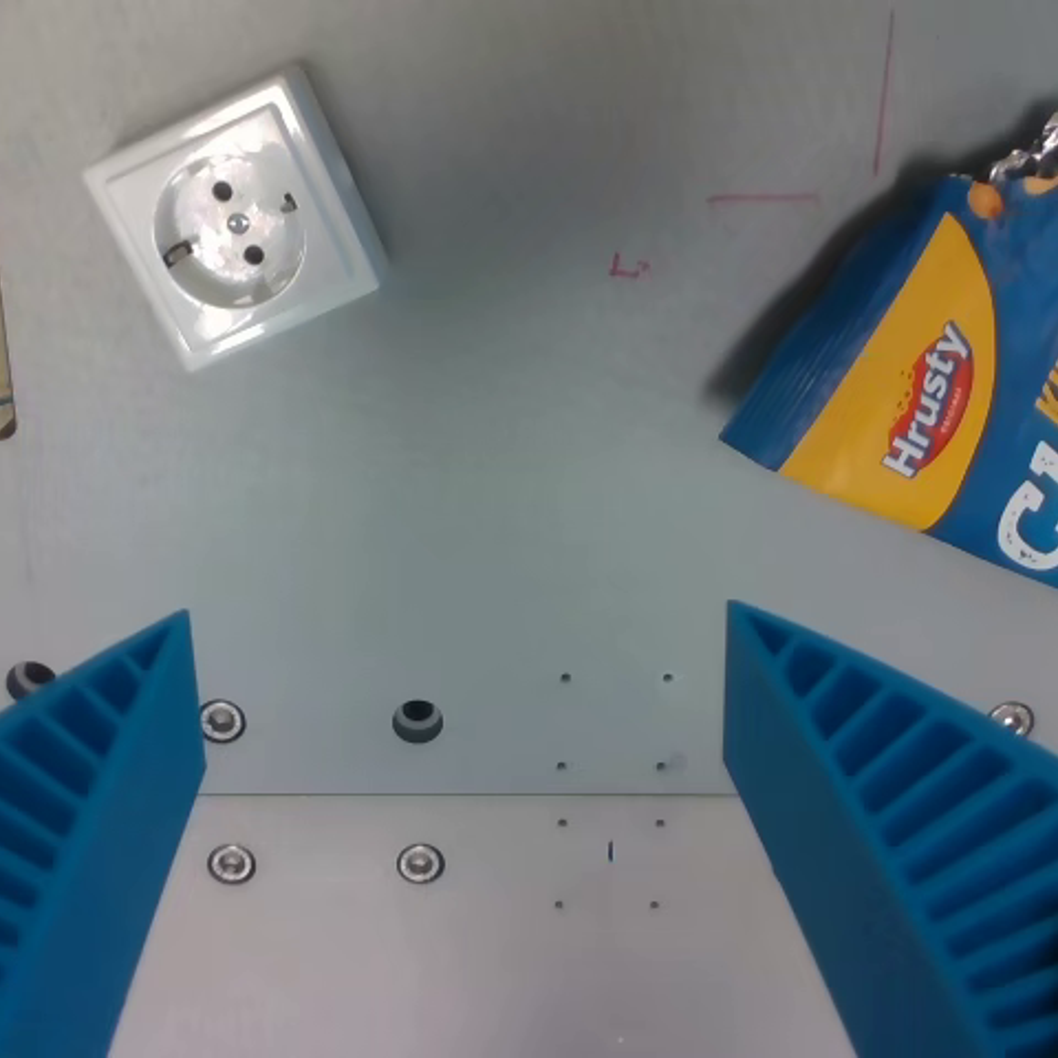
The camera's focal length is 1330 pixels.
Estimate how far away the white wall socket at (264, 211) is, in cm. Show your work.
True size ≈ 6.8 cm
Endpoints: (135, 274), (348, 171)
Size in pixels = sqrt((348 - 135)^2 + (274 - 171)^2) = 237 px
Depth = focal length * true size / size in pixels = 1330 * 6.8 / 237 = 38.2 cm
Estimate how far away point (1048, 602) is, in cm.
47.8
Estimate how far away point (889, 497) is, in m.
0.417
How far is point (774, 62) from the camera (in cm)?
40.0
